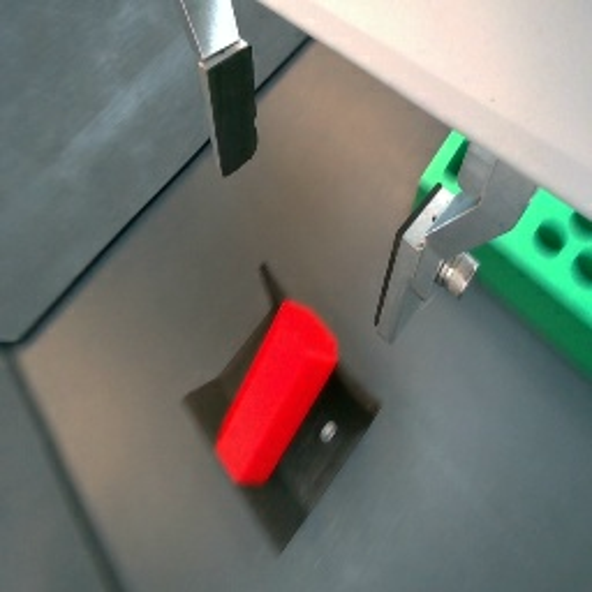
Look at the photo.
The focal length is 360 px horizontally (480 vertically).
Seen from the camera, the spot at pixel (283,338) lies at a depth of 24.0 centimetres.
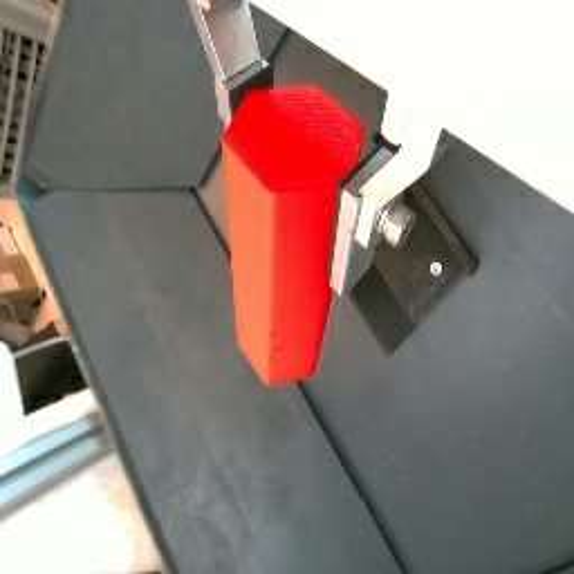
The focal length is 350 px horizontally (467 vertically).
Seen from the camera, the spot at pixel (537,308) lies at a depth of 31.3 centimetres.
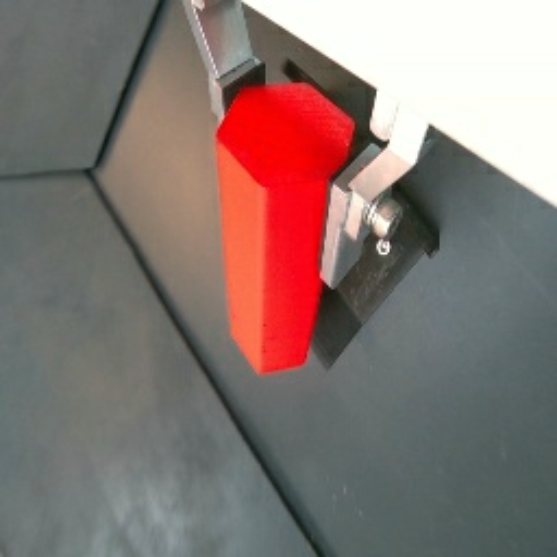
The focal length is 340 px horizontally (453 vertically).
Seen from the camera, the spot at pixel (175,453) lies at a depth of 32.1 centimetres.
